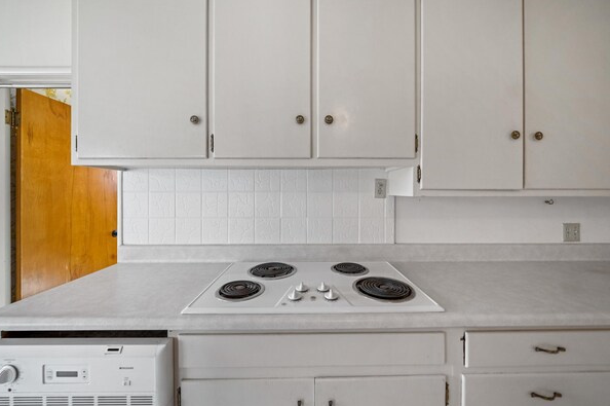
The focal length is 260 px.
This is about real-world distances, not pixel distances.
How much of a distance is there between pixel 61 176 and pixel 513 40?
2.92m

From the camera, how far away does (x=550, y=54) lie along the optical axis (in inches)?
44.2

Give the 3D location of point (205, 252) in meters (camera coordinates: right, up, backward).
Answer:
(-0.53, -0.26, -1.45)

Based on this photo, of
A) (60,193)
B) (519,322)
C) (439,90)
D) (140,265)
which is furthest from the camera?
(60,193)

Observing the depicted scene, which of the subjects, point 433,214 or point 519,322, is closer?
point 519,322

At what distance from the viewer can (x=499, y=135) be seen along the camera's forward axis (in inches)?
44.3

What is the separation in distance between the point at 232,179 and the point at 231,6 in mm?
782

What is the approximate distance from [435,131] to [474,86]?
0.25 metres

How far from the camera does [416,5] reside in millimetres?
1118

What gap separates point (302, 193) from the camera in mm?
1468

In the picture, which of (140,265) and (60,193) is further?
(60,193)

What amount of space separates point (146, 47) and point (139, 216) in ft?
2.75

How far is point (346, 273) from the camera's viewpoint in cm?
121

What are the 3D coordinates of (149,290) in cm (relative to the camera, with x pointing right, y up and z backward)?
(-62, -35, -109)

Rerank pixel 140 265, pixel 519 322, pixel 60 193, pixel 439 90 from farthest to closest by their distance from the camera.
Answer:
pixel 60 193 → pixel 140 265 → pixel 439 90 → pixel 519 322

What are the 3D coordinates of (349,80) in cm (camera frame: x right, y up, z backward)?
(19, 52, -112)

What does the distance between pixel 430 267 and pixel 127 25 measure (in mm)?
1766

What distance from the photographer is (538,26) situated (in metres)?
1.12

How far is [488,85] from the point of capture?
1120 mm

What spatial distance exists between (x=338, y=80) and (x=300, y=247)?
2.76ft

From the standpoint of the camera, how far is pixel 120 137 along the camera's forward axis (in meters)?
1.15

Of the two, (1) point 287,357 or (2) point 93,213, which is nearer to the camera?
(1) point 287,357

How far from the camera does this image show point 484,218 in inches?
57.7
